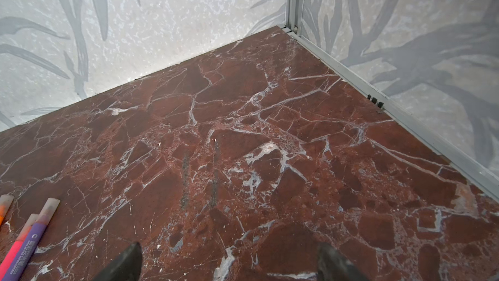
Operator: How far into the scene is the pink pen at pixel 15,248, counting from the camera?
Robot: 255 mm
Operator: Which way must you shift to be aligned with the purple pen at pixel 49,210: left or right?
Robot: Left
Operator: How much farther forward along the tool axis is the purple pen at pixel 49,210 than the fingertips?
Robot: 153 mm
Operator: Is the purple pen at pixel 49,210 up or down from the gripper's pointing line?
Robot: Down
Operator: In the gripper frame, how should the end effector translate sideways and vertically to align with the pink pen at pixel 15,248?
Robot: Left: 288 mm and down: 146 mm
